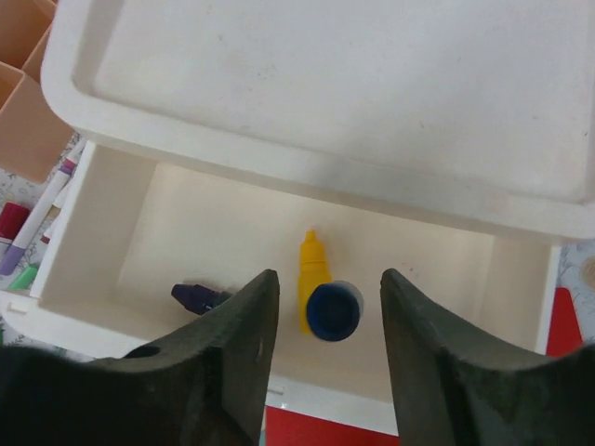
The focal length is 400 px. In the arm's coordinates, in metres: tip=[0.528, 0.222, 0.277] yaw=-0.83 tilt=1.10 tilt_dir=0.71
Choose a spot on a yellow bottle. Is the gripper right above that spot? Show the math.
Yellow bottle: at (314, 269)
Spot straight below the gripper: (328, 276)
Error right in the image ≈ -0.006 m
Error up in the image ≈ 0.013 m
Image right, in the arm's axes = (cos(yaw), sin(yaw)) = (cos(-0.83), sin(-0.83)) = (0.675, -0.738)
Image up, in the arm's axes = (-sin(yaw), cos(yaw)) = (0.738, 0.675)
Move = error right × image right + error up × image up = -0.006 × (0.675, -0.738) + 0.013 × (0.738, 0.675) = (0.006, 0.013) m
Target = tip + move = (0.528, 0.222) + (0.006, 0.013) = (0.534, 0.235) m
Distance to move = √(0.006² + 0.013²) = 0.014 m
Lined up (within 0.02 m)? 0.014 < 0.02, so yes
